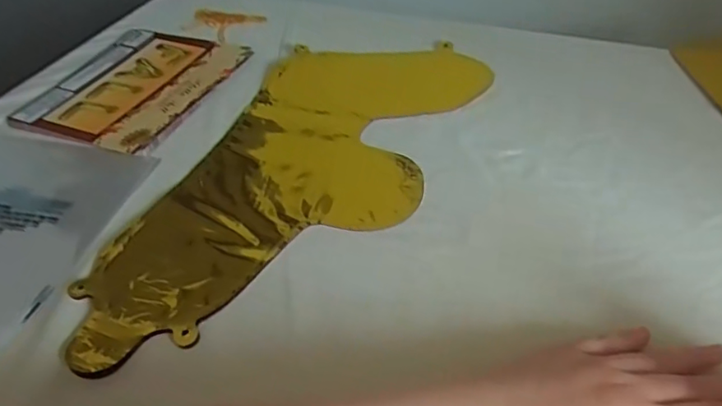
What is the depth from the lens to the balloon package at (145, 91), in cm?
60.2
